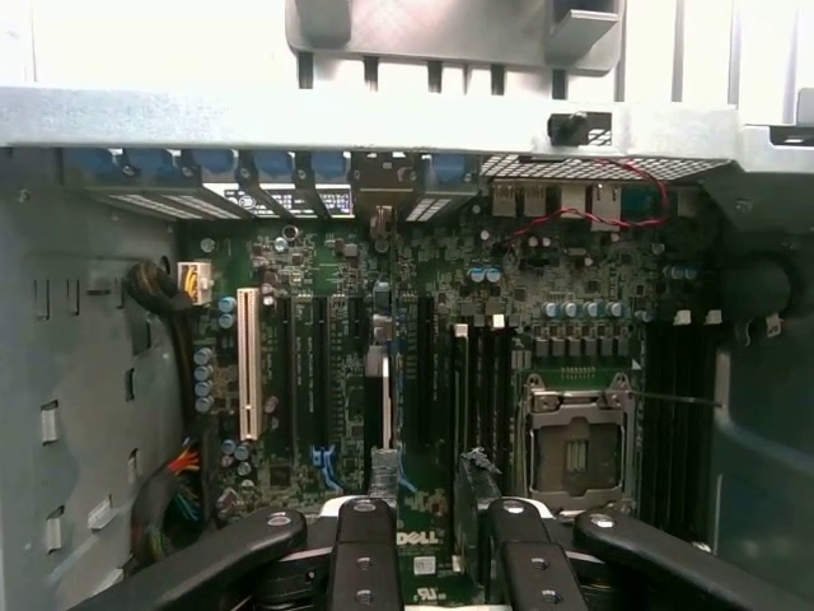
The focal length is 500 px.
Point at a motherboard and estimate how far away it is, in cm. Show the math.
Position in the image: (436, 340)
Opposite edges: (208, 420), (639, 387)
Apparent span = √((639 − 208)² + (420 − 387)²) = 432 px
True span ≈ 26.3 cm
Distance = focal length × true span ÷ apparent span = 500 × 26.3 ÷ 432 = 30.4 cm
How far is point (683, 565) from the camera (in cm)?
8.4
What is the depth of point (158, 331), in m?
0.254
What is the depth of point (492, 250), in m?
0.299
